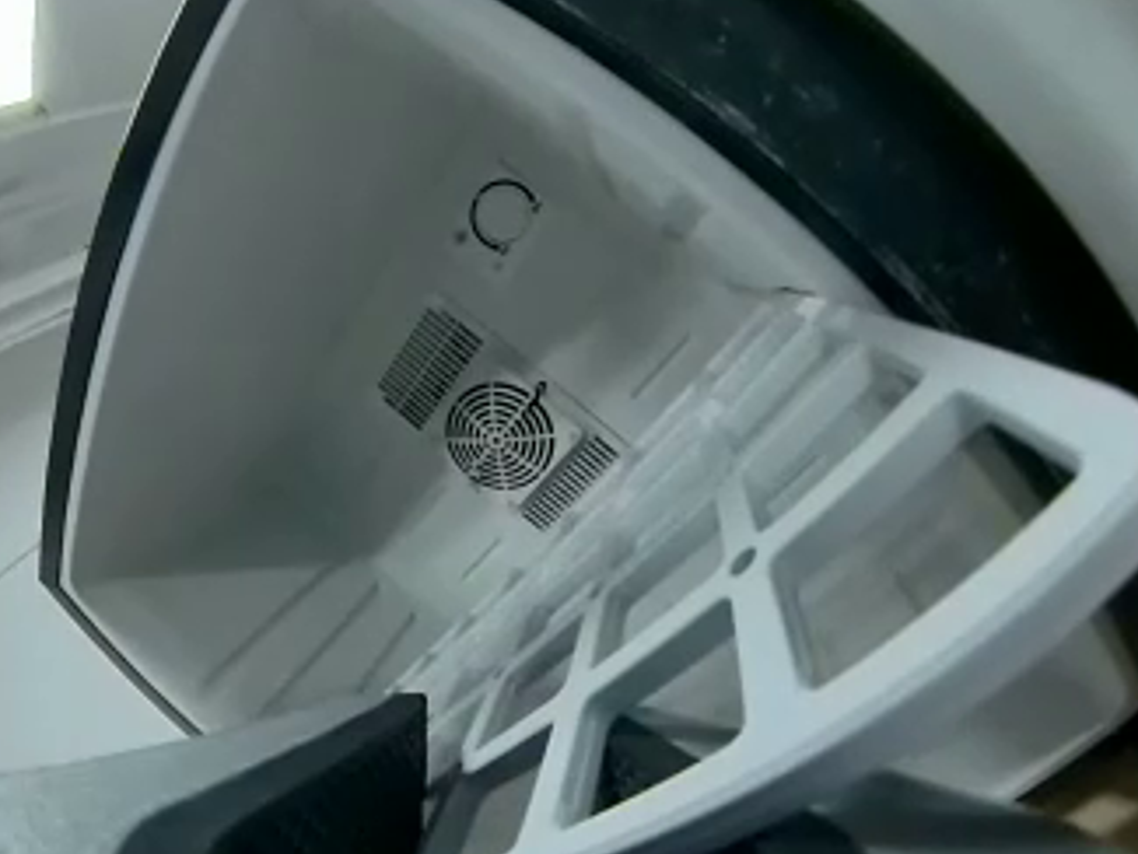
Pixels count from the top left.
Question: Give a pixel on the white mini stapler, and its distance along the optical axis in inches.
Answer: I don't see a white mini stapler.

